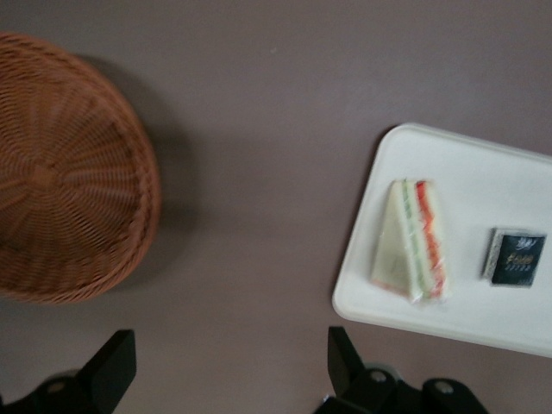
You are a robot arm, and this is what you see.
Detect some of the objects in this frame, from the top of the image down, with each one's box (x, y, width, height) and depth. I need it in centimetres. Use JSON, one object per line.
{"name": "brown wicker basket", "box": [0, 33, 160, 270], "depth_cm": 39.6}
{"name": "white tray", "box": [333, 124, 219, 233], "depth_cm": 41.3}
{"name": "wrapped sandwich", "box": [372, 179, 77, 123], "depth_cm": 36.2}
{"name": "small black packet", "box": [483, 229, 63, 57], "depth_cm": 41.0}

